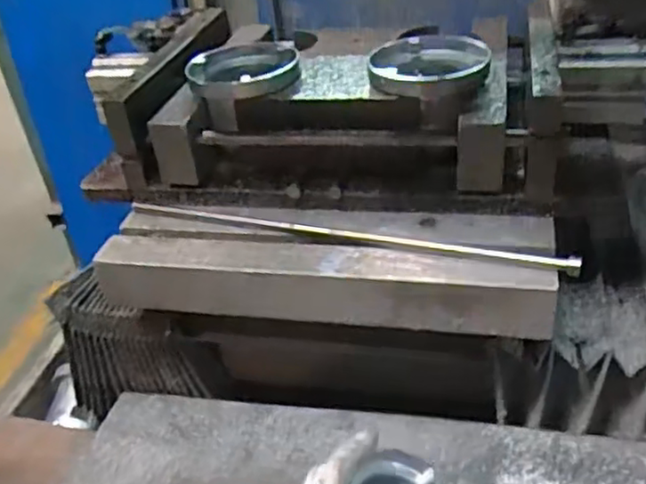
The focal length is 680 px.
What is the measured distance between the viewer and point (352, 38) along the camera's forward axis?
2.047 feet

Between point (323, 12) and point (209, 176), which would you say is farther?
point (323, 12)

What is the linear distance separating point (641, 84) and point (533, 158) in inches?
4.73

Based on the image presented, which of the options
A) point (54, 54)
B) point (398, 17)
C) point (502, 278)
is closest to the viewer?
point (502, 278)

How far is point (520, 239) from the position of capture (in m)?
0.476

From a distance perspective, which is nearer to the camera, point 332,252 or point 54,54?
point 332,252

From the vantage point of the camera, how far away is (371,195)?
0.521m

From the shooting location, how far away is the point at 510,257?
1.511ft

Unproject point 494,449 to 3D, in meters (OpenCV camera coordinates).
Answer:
(0.134, 0.162, 0.529)

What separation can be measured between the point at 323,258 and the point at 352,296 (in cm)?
3.5

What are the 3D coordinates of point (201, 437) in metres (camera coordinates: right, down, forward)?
(-0.102, 0.164, 0.569)

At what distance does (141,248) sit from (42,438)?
0.771ft

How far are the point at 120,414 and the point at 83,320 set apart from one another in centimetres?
9.0

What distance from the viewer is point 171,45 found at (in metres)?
0.621

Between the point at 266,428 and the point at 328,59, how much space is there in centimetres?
31.5

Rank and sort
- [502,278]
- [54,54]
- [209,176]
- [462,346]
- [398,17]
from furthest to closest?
[54,54] > [398,17] > [209,176] > [462,346] > [502,278]

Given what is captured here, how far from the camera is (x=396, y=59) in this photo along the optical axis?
55.8 centimetres

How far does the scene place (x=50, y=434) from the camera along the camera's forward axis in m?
0.624

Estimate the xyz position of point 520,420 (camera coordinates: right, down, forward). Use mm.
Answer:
(162, 147, 558)

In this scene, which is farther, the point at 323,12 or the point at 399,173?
the point at 323,12

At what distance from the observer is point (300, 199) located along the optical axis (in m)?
0.530

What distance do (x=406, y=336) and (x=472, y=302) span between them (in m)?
0.071

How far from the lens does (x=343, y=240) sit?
49.8 cm
